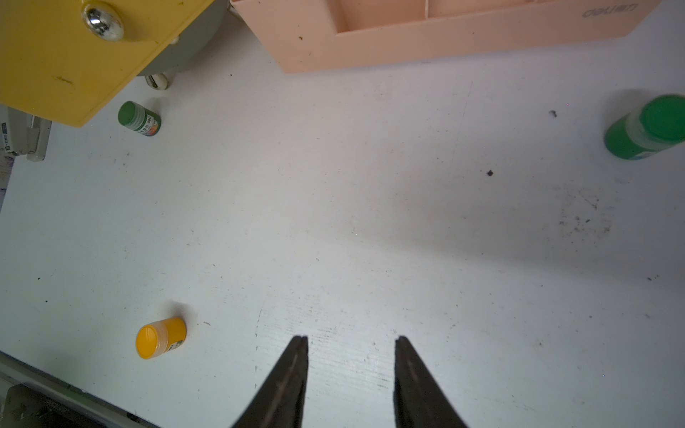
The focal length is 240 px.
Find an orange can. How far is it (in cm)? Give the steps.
Position in the image: (160, 337)
Endpoints: (155, 322), (166, 351)
Apparent span = √((166 − 155)² + (351 − 322)²) = 31 px
Physical span ≈ 3.2 cm
Distance from the camera = focal length × physical span ÷ apparent span = 240 × 3.2 ÷ 31 = 24.8 cm
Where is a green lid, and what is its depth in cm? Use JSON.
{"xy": [127, 112], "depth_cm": 31.6}
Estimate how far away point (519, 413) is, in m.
0.189
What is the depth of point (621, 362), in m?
0.177
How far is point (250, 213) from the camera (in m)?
0.282
